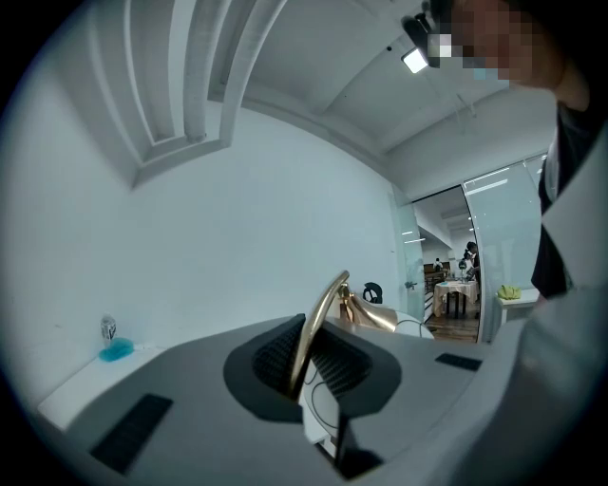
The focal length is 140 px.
Range to pixel [431, 262]? Answer: 372.9cm
camera-to-pixel [378, 153] minus camera-to-pixel [180, 192]? Answer: 152.6cm
Depth to pixel [368, 295], please. Answer: 100.0cm
Estimate depth: pixel [275, 164]. Answer: 95.7cm
